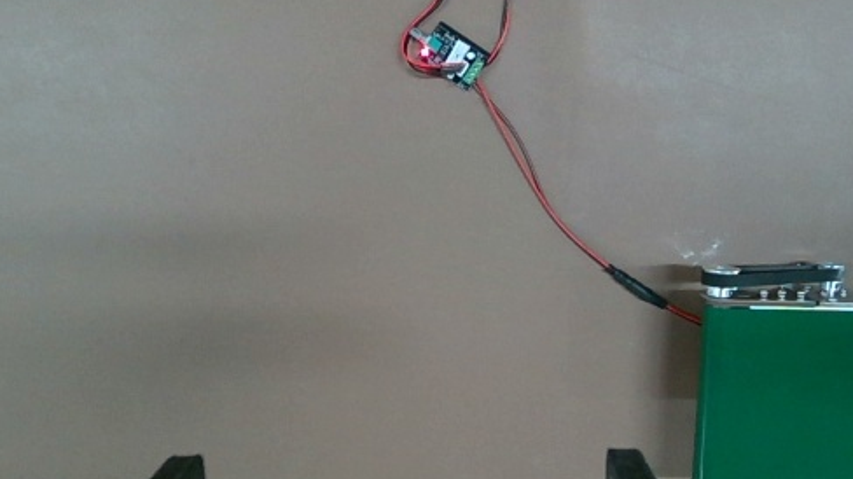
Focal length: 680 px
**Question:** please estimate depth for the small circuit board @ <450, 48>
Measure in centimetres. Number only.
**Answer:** 54.2

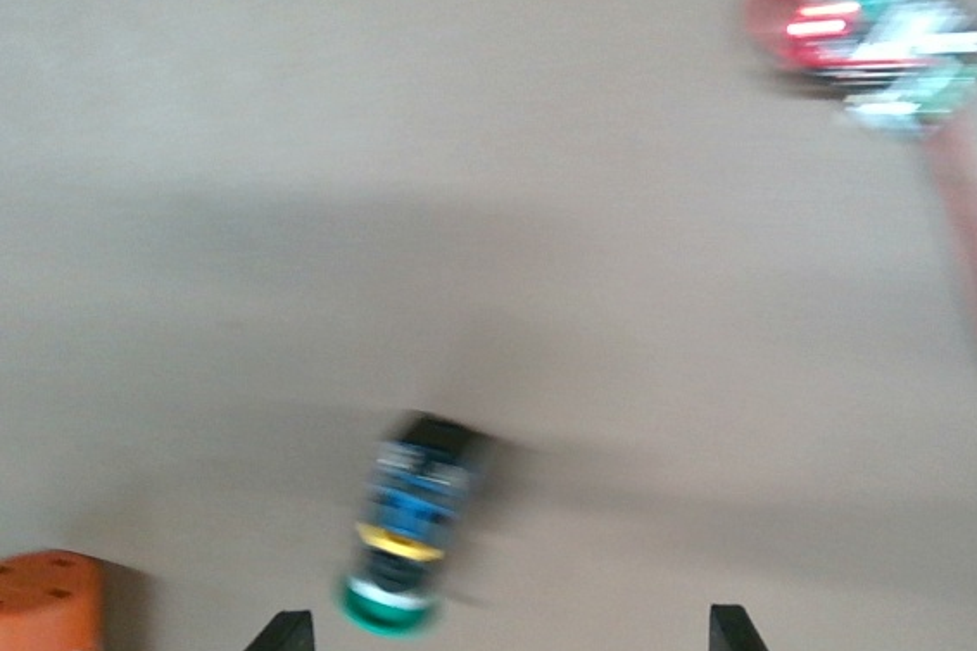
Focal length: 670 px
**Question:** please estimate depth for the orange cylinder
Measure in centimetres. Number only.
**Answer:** 27.4

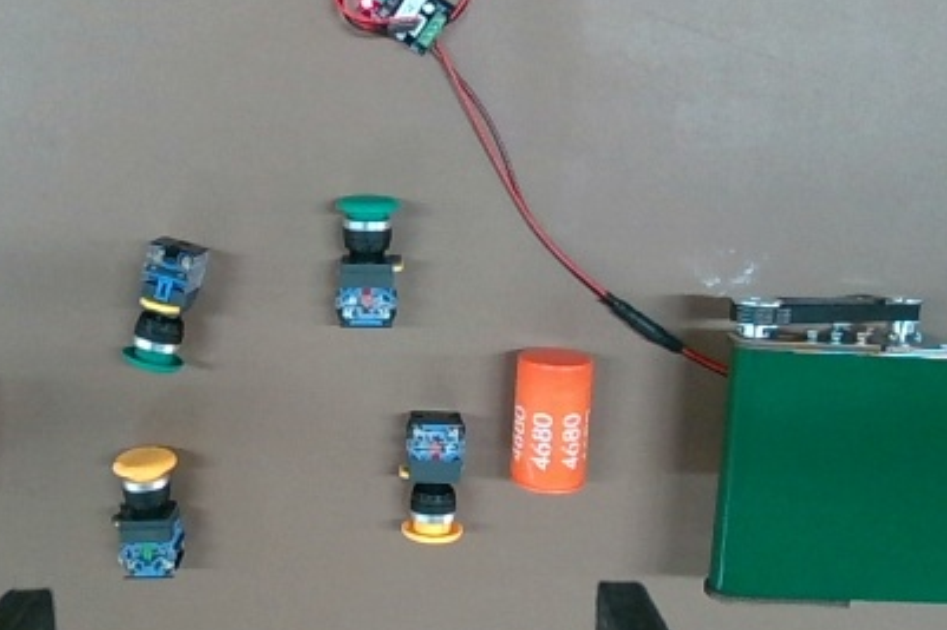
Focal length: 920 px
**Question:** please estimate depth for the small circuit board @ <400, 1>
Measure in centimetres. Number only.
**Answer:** 54.4

